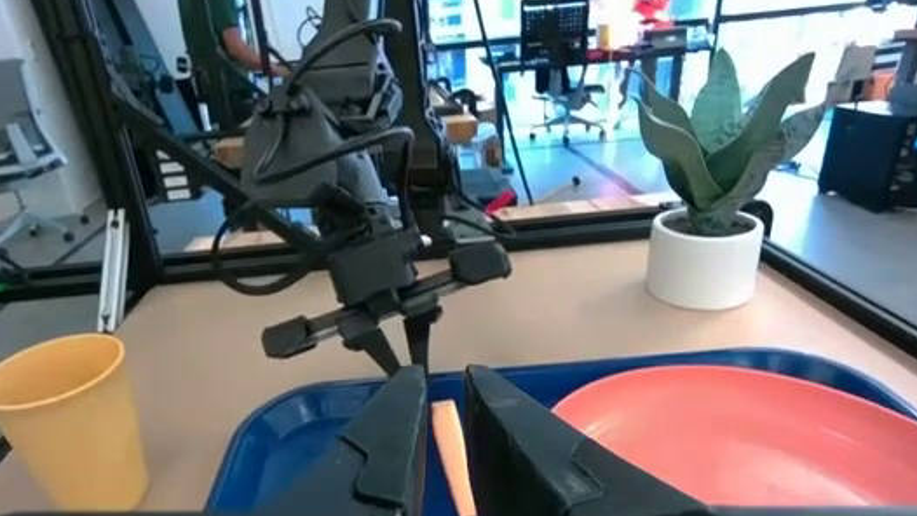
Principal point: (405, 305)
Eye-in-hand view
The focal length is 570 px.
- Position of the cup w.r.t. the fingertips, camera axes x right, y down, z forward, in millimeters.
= (-203, 58, 214)
